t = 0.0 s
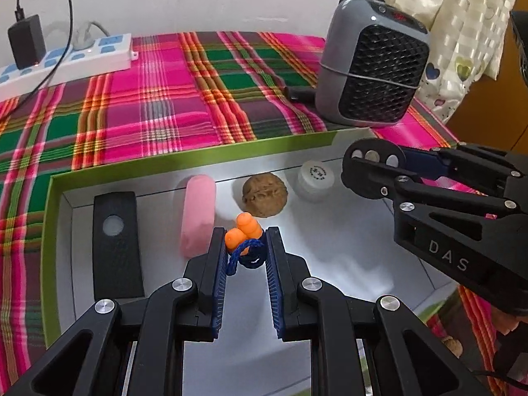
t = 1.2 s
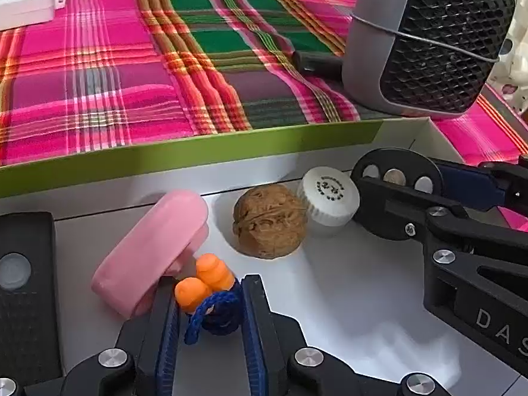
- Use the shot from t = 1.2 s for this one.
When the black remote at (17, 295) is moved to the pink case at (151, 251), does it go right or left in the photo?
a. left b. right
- b.
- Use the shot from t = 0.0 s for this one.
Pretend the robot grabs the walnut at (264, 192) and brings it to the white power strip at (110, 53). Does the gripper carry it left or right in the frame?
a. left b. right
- a.
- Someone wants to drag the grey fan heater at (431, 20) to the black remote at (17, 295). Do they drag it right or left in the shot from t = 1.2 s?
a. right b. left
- b.
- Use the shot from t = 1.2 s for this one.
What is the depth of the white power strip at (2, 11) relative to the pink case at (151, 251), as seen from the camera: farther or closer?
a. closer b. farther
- b.
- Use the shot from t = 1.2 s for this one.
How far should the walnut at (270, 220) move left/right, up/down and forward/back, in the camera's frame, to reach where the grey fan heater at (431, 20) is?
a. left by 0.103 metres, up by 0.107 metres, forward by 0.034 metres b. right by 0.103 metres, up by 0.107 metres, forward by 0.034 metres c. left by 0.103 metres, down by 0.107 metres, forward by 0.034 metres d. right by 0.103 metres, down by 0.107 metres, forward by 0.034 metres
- b.
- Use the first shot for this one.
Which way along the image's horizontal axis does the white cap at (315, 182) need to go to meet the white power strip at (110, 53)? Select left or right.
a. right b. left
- b.
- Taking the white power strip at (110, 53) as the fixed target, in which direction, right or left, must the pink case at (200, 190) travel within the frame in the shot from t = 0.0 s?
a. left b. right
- a.
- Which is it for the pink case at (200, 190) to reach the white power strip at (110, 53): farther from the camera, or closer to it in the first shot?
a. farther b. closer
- a.
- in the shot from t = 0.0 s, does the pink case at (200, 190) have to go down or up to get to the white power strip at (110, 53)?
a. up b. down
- a.
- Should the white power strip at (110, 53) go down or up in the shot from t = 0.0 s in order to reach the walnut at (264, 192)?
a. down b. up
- a.
